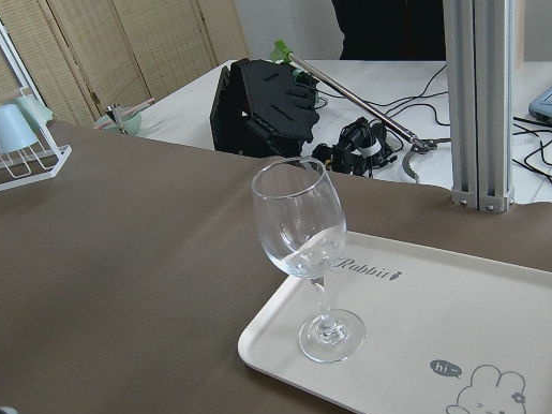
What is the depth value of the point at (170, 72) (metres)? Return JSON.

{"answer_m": 2.31}

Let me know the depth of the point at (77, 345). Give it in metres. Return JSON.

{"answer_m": 0.60}

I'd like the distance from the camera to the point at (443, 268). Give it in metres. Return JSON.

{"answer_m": 0.55}

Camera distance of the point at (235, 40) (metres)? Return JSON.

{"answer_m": 2.64}

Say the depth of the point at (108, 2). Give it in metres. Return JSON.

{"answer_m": 2.00}

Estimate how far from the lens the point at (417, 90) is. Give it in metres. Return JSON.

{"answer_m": 1.20}

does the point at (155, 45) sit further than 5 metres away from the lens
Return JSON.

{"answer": false}

